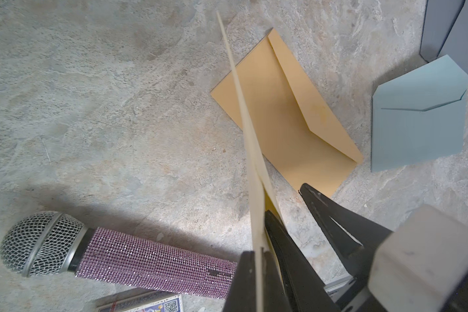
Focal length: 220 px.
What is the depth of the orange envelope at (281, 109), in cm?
29.7
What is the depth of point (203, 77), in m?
0.24
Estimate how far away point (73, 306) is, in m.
0.23
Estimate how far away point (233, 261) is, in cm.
28.3
